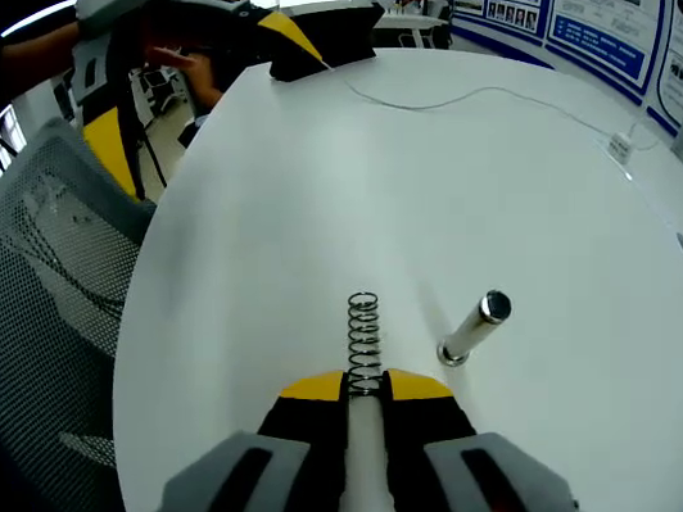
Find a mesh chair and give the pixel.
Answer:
[43,262]

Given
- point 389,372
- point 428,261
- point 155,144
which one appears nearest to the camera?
point 389,372

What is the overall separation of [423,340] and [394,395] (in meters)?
0.06

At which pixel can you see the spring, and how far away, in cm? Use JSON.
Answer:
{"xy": [363, 338], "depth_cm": 13.3}

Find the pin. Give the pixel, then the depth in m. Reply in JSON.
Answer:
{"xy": [473, 327], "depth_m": 0.087}

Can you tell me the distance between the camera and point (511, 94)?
0.33 m

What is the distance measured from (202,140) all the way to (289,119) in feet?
0.39

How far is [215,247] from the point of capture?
0.600 feet

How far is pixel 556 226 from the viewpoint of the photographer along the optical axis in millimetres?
163

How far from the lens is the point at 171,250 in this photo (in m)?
0.19

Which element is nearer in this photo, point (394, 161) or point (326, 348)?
point (326, 348)

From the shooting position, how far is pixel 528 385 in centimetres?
10.6

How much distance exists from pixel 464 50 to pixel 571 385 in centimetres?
448.3

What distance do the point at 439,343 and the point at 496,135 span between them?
0.799 feet

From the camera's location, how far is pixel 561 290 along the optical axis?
13.3 centimetres

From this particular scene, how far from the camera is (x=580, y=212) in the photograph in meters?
0.17

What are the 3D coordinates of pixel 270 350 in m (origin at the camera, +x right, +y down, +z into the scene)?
(-0.039, 0.051, 0.136)

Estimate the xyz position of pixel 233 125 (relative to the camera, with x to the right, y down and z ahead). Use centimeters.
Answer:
(-14.7, -16.9, 30.6)

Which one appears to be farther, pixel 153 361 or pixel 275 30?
pixel 153 361

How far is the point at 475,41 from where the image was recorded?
2.48 m
